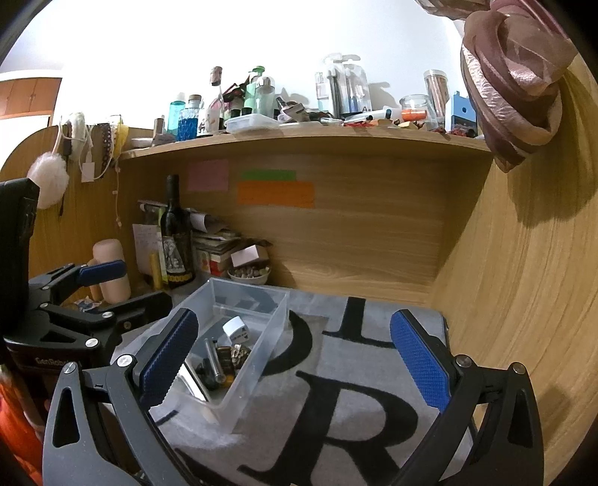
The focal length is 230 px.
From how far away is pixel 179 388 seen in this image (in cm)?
25.0

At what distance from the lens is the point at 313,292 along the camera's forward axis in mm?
538

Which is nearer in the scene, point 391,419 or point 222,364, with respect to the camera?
point 391,419

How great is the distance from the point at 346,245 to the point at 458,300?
29.0 cm

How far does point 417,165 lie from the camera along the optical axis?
0.433 meters

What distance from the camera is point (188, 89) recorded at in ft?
1.831

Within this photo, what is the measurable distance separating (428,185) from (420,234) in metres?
0.113

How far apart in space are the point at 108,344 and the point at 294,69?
2.111 feet

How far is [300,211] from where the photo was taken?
1.807 ft

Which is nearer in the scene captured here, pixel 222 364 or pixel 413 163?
pixel 222 364

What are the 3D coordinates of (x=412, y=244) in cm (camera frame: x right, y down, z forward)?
(28.2, -0.8, 48.4)

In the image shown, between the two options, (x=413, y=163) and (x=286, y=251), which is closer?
(x=413, y=163)

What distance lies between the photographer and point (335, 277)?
56.5cm

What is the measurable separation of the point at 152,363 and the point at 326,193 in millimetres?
504

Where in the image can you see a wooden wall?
[523, 299]

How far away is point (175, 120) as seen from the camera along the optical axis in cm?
45.8

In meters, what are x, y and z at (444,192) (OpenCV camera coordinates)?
(0.344, -0.125, 0.427)

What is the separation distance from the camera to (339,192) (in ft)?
1.672
